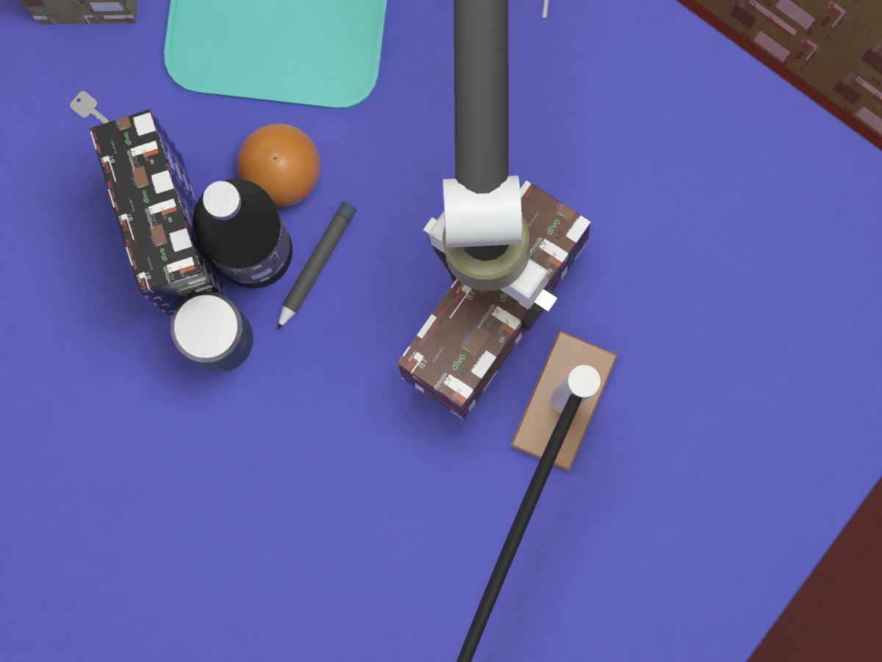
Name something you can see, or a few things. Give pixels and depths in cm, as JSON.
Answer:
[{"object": "key", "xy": [87, 107], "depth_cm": 192.2}, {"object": "marker", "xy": [316, 262], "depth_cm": 189.4}]

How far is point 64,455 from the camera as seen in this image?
1890 millimetres

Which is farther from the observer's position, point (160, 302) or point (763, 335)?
point (763, 335)

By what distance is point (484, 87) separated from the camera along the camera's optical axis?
1.481 m

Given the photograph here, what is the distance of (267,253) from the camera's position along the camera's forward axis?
68.65 inches

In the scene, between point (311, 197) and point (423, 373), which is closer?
point (423, 373)

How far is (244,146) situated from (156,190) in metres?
0.180

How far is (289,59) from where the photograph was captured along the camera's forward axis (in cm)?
192.8

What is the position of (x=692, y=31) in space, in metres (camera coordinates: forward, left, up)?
(1.936, -0.252, 0.300)

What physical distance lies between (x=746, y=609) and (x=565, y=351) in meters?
0.305

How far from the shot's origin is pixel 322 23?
193.2 centimetres

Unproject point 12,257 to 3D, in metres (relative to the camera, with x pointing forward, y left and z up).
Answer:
(1.910, 0.423, 0.073)

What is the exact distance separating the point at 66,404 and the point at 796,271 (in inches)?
28.74

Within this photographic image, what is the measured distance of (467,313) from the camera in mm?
1758

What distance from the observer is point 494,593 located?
1.657m

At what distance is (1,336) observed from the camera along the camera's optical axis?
190.2 centimetres

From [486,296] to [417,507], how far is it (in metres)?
0.248
